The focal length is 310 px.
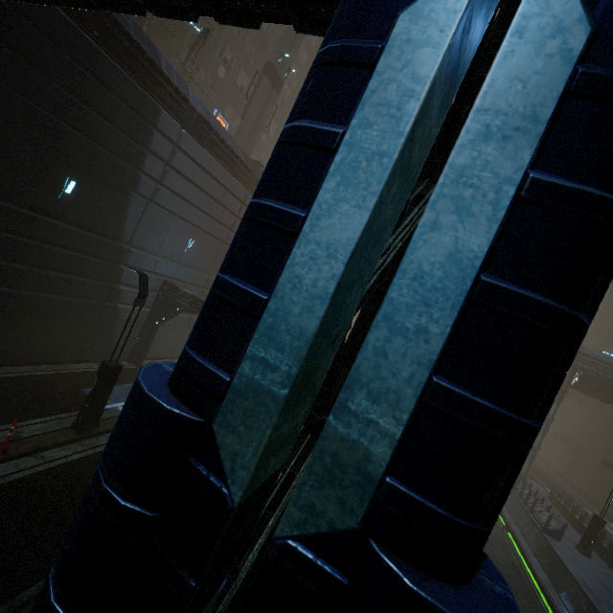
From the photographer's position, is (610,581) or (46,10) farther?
(610,581)

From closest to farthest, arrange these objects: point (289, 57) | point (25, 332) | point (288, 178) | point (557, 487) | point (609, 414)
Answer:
point (288, 178) < point (25, 332) < point (289, 57) < point (557, 487) < point (609, 414)

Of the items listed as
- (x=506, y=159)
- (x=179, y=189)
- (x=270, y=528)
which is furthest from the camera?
(x=179, y=189)

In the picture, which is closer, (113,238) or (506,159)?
(506,159)

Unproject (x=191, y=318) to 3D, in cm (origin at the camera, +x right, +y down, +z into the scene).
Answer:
(-751, 78, 1994)

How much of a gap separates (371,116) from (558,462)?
214 feet

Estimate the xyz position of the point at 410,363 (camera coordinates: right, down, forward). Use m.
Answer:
(0.24, 0.13, 0.70)

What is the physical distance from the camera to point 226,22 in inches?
170

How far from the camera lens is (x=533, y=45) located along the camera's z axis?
70 centimetres

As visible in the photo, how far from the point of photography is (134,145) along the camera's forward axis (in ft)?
40.9

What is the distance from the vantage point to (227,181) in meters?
17.7

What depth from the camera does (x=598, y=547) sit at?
66.3ft

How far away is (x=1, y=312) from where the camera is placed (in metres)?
11.0

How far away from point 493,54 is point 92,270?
14.8 metres

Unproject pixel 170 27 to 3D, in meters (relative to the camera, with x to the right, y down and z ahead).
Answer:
(-9.81, -20.07, 22.03)

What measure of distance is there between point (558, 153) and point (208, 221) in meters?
18.7

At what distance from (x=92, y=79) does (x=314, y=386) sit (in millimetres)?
14336

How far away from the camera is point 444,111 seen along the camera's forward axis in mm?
1023

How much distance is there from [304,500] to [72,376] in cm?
1606

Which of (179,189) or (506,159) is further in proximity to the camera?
(179,189)

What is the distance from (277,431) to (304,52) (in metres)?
45.9

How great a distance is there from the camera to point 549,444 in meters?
51.8

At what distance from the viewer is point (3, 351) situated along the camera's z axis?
1159 cm
